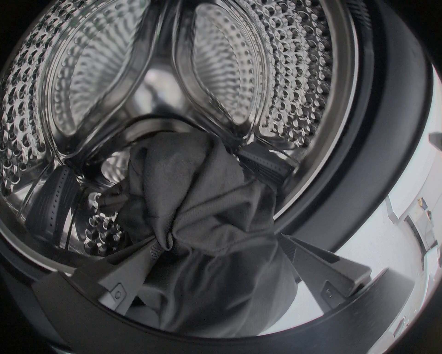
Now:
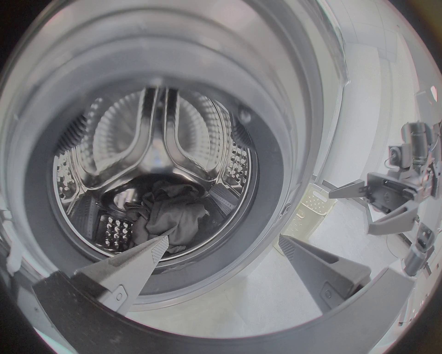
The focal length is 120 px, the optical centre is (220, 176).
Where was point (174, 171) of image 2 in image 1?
[188, 114]
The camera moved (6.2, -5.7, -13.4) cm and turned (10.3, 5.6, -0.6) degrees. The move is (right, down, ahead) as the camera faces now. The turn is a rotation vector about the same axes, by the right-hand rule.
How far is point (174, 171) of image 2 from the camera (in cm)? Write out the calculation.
Same point in image 1: (188, 114)
Lens distortion: too large to triangulate
Depth ≈ 34.1 cm
